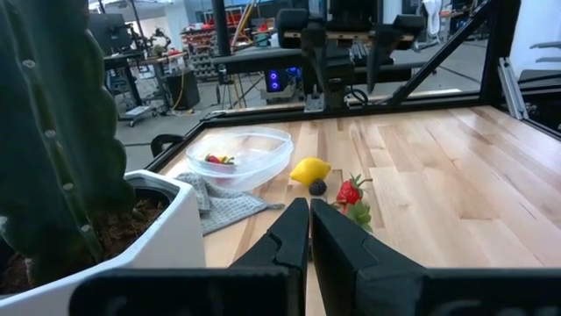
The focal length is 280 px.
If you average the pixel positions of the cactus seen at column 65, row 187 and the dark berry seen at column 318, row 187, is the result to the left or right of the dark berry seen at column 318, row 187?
left
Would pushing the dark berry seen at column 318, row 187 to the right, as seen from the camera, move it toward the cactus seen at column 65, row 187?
no
